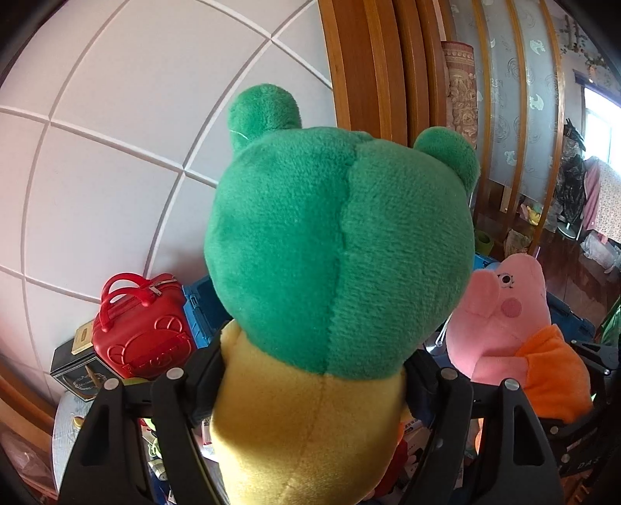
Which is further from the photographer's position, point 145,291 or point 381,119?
point 381,119

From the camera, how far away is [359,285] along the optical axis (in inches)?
2.38

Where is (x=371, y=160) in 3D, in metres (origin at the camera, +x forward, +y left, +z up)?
(0.061, -0.017, 0.029)

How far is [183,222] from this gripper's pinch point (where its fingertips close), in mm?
551

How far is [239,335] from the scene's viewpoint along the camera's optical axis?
0.285ft

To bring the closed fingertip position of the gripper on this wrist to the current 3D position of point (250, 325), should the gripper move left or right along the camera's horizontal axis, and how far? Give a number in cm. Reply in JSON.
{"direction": "left", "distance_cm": 1.9}

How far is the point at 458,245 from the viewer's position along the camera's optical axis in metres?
0.061

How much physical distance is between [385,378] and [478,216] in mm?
1525

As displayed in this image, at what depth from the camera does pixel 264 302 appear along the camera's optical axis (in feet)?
0.220

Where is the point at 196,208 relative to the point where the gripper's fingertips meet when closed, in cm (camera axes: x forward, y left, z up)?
(42.5, 29.2, 17.5)

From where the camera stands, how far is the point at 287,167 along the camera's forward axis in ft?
0.202

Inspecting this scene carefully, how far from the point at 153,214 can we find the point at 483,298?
0.643 meters

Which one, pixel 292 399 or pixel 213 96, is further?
pixel 213 96

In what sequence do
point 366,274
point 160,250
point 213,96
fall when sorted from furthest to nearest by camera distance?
point 160,250 > point 213,96 > point 366,274

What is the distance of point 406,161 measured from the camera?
62 mm

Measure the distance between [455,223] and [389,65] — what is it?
68.9 cm

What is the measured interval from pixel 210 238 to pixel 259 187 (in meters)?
0.023

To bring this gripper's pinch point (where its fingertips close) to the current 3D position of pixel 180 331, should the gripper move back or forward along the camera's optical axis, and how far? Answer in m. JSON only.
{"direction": "forward", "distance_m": 0.353}

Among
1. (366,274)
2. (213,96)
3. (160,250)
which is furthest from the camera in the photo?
(160,250)

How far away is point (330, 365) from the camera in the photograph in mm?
64

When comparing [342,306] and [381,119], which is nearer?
[342,306]

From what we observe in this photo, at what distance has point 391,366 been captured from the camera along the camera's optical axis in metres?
0.067

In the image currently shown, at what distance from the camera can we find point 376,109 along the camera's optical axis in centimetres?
56.9

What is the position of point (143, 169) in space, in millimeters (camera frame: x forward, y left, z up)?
(428, 390, 218)

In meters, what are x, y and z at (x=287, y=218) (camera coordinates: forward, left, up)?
(0.062, 0.006, 0.012)

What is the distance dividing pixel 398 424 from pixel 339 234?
7.3 cm

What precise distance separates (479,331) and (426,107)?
2.605 ft
